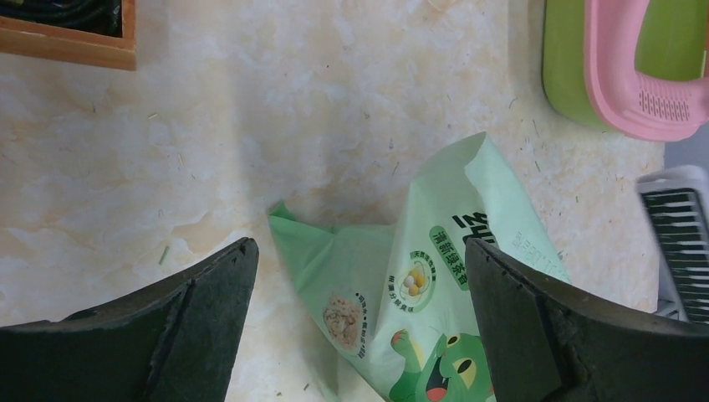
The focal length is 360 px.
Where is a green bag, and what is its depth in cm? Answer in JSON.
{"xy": [380, 280], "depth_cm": 23.7}
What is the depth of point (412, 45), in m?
0.36
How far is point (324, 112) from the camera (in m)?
0.32
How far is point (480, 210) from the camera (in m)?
0.19
